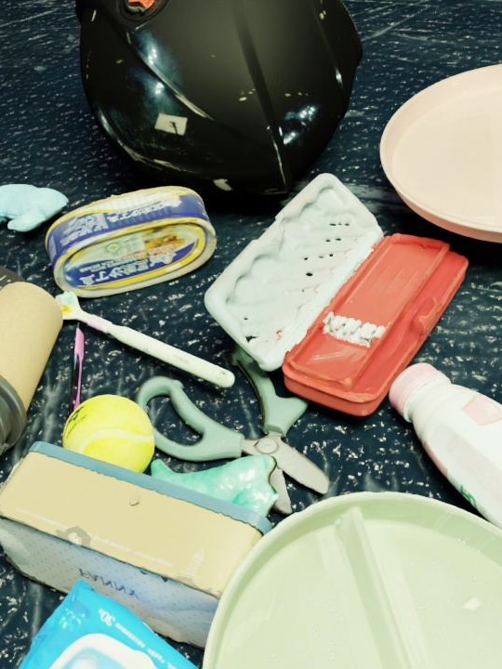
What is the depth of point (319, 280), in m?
0.64
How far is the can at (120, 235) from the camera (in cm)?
75.6
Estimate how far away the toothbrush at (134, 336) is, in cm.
68.7
